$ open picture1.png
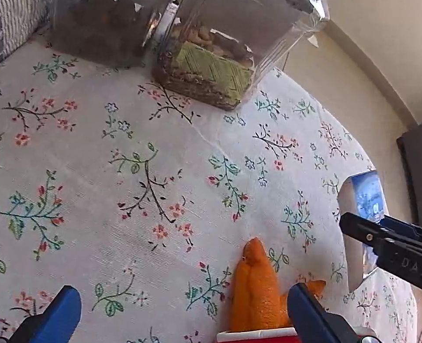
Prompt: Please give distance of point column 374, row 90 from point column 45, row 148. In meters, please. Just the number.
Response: 1.686

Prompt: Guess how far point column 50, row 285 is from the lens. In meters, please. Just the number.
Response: 0.126

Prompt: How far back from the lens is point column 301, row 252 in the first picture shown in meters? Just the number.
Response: 0.222

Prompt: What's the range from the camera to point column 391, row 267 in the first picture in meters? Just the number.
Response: 0.136

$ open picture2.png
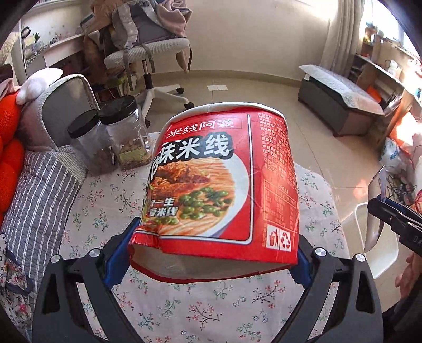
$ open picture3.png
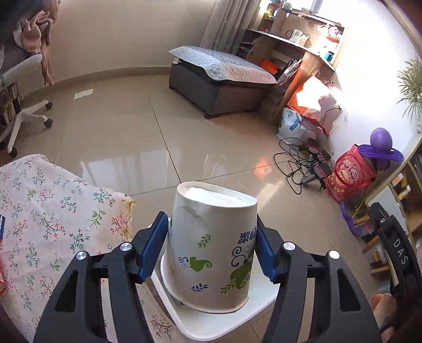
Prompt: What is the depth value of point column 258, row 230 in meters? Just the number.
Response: 0.096

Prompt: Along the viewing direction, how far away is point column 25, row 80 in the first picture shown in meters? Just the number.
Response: 0.167

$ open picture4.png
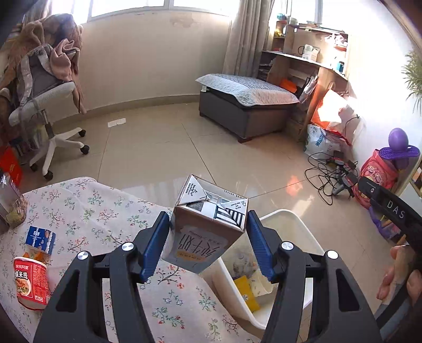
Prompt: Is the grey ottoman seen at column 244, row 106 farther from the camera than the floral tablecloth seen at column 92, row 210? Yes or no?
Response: yes

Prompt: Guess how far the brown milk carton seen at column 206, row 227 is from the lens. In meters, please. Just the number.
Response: 0.098

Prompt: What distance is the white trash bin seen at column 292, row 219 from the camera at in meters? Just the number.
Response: 0.344

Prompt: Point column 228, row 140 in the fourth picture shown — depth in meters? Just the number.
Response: 1.079

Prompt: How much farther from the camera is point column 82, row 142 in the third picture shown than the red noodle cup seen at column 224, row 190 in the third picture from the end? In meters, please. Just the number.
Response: 0.563

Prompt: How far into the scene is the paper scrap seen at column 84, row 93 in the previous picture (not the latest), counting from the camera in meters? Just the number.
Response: 0.902

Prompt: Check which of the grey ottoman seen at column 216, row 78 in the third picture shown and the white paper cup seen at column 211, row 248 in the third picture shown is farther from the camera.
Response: grey ottoman

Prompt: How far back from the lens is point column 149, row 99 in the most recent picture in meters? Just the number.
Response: 1.451

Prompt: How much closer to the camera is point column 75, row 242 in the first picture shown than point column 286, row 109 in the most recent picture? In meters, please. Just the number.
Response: 0.943

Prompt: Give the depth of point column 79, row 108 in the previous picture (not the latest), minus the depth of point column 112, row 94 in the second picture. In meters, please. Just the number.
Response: -0.403

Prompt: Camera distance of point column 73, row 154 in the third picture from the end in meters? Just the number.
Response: 0.313

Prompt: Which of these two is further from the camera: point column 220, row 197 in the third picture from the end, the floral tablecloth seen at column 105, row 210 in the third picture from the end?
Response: floral tablecloth seen at column 105, row 210 in the third picture from the end

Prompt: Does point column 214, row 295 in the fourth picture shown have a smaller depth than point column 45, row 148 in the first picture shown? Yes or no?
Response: no

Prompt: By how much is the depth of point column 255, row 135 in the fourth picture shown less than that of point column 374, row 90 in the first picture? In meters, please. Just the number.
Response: 0.263

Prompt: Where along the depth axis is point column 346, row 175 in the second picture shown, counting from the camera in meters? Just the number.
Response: 0.675

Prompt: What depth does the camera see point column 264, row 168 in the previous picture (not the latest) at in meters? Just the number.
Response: 0.824

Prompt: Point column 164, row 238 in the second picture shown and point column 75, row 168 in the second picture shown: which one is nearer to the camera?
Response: point column 164, row 238 in the second picture shown

